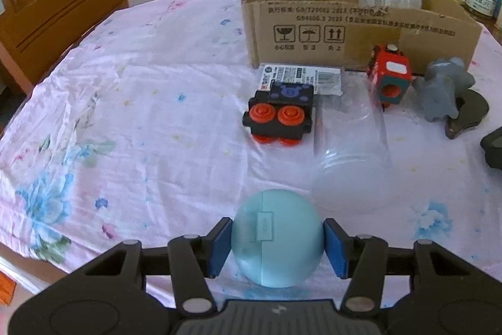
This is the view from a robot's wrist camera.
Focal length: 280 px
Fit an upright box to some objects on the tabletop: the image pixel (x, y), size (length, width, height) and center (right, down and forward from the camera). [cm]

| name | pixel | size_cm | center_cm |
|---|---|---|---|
| black toy train car | [283, 112] | [5.0, 4.5, 2.8] | [2.3, -4.2, 21.6] |

